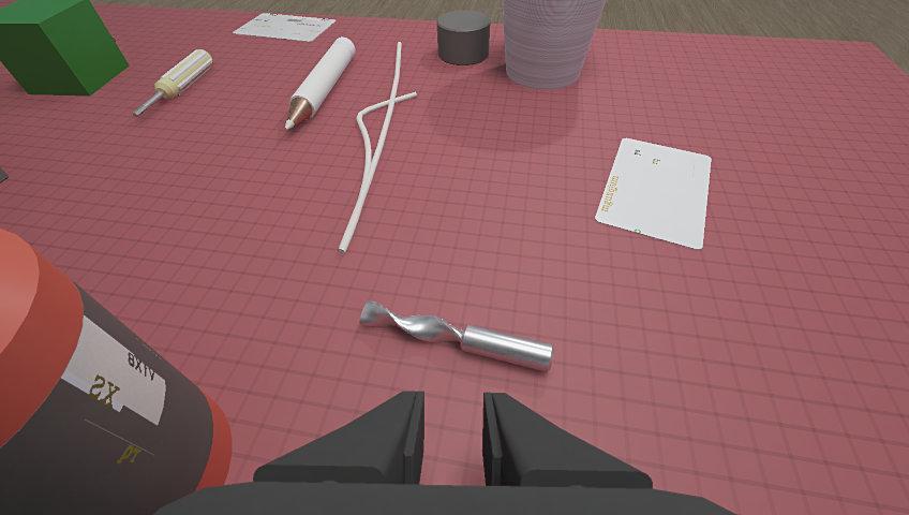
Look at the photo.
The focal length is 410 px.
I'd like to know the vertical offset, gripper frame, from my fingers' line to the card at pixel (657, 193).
6.6cm up.
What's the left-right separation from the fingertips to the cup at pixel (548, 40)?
6.4cm right.
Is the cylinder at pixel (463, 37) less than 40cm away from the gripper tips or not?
Yes.
